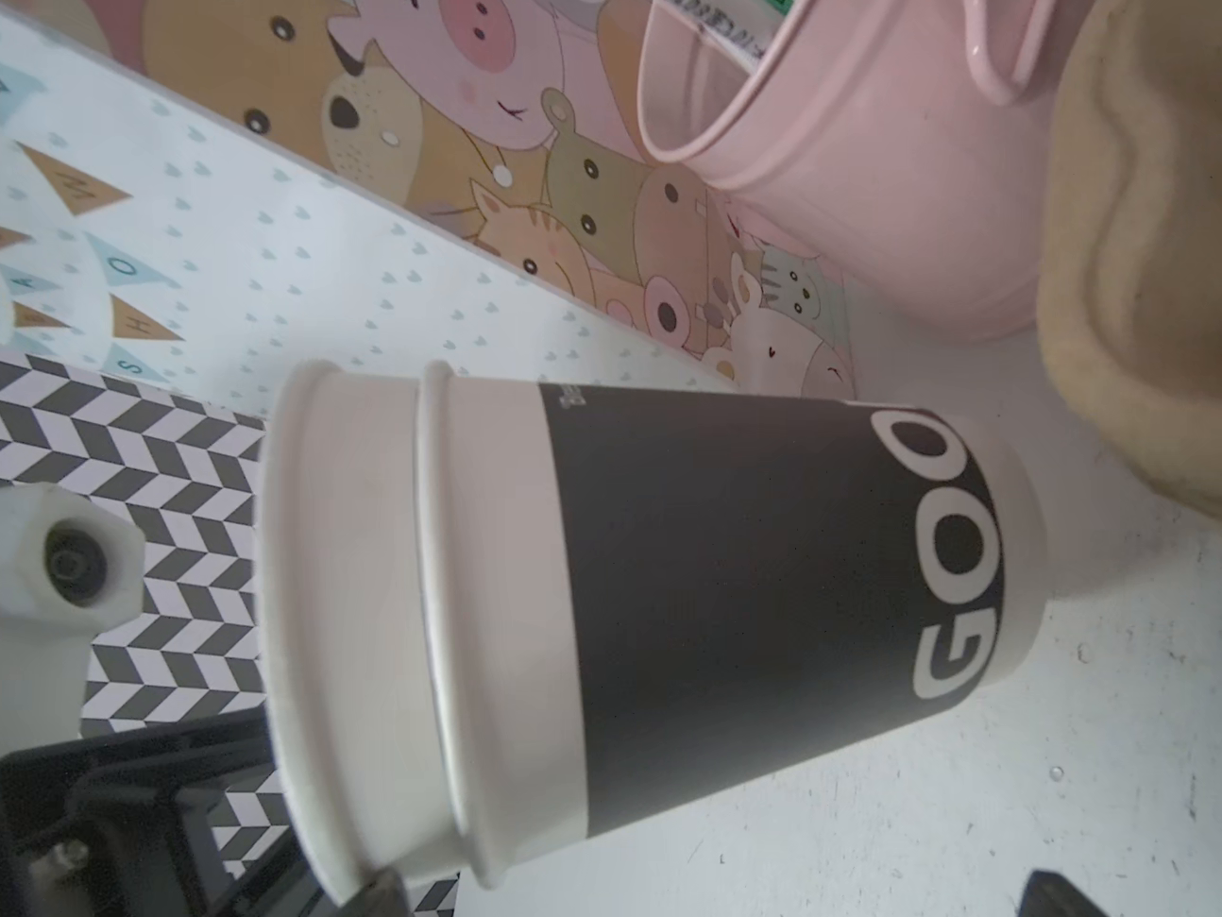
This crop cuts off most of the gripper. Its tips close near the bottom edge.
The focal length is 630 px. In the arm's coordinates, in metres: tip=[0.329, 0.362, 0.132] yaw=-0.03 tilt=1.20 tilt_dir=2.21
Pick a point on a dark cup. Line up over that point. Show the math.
Dark cup: at (760, 593)
Going straight down, the gripper lands at: (1088, 863)
Offset right in the image ≈ 0.015 m, after correcting for the viewing angle (in raw pixels, the point is left of the landing spot)
Offset up in the image ≈ 0.042 m
Image right, in the arm's axes = (cos(yaw), sin(yaw)) = (cos(-0.03), sin(-0.03)) = (1.000, -0.030)
Image up, in the arm's axes = (-sin(yaw), cos(yaw)) = (0.030, 1.000)
Move = offset right × image right + offset up × image up = 0.015 × (1.000, -0.030) + 0.042 × (0.030, 1.000) = (0.016, 0.042) m
Goal = tip + move = (0.329, 0.362) + (0.016, 0.042) = (0.345, 0.404) m
Length of the move = √(0.016² + 0.042²) = 0.045 m
Already lined up (within 0.02 m)? 0.045 ≥ 0.02, so no
